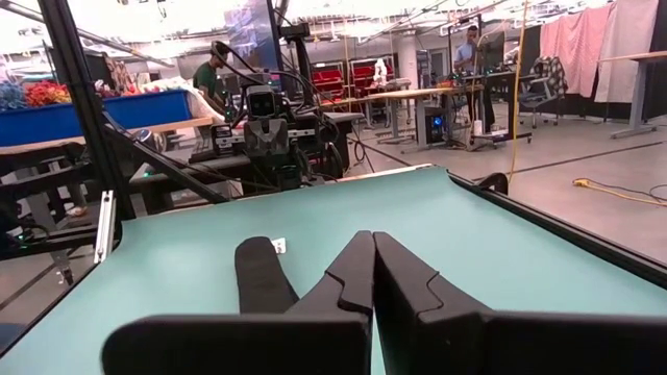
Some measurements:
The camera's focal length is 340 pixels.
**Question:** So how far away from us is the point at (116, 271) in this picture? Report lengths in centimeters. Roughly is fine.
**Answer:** 56 cm

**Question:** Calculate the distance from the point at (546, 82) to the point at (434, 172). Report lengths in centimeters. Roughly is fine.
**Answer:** 552 cm

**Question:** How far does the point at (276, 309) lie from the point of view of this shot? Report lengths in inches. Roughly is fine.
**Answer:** 15 in

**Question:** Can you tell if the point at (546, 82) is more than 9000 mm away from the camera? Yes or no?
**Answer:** no

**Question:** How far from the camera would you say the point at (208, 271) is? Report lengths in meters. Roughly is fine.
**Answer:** 0.52 m

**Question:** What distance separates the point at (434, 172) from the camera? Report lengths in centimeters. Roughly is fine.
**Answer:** 84 cm

